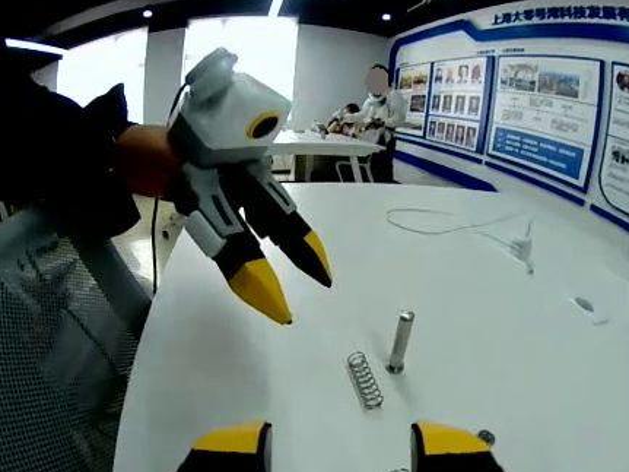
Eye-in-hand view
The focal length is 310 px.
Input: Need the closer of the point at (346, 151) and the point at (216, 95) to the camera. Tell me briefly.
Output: the point at (216, 95)
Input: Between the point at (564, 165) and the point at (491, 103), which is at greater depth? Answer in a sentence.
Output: The point at (491, 103), it's more distant.
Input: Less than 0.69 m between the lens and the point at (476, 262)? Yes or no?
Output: Yes.
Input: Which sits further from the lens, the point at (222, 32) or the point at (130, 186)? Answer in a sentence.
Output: The point at (222, 32) sits farther back.
